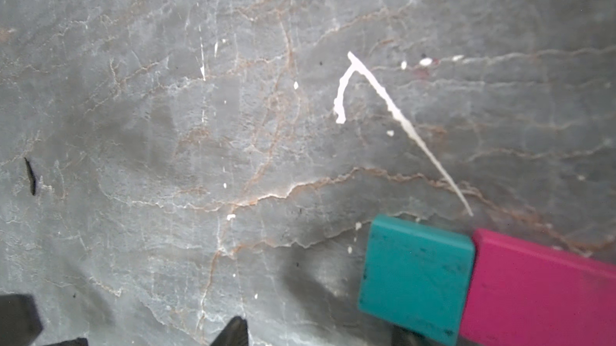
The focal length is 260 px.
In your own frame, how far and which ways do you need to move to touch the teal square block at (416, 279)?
2.8 cm to the right, 2.5 cm up and 0.2 cm back
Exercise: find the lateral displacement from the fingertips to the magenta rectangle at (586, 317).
6.6 cm to the right
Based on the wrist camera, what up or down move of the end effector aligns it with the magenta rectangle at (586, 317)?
2.8 cm up
